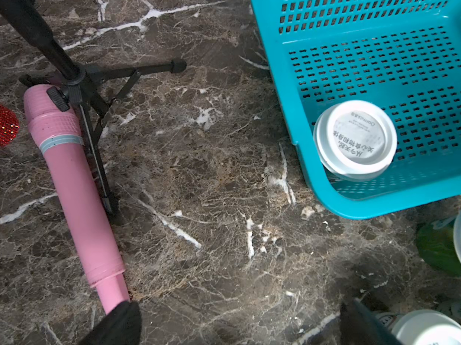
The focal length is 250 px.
The black tripod stand near (89, 85) is out of line with the gripper, and to fix that it must be moved in the image to the right.
The answer for where the black tripod stand near (89, 85) is vertically in the image relative to the pink slim bottle near (75, 193) is up.
The direction the pink slim bottle near (75, 193) must move sideways to be horizontally centred in the image is right.
